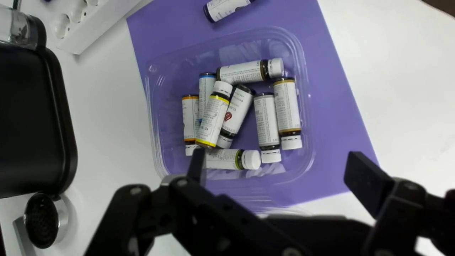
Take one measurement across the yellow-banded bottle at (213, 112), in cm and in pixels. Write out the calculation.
True size ≈ 2.3 cm
Opposite edges: (205, 110), (224, 116)
Apparent size = √((224 - 205)² + (116 - 110)²) = 20 px
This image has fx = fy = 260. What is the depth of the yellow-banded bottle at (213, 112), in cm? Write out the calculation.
Distance from the camera = focal length × true size / apparent size = 260 × 2.3 / 20 = 29.9 cm
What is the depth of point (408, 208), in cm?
9.3
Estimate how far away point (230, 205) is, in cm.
9.3
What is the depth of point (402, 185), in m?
0.116
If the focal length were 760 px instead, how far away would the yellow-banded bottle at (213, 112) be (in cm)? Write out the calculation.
Distance from the camera = focal length × true size / apparent size = 760 × 2.3 / 20 = 87.4 cm
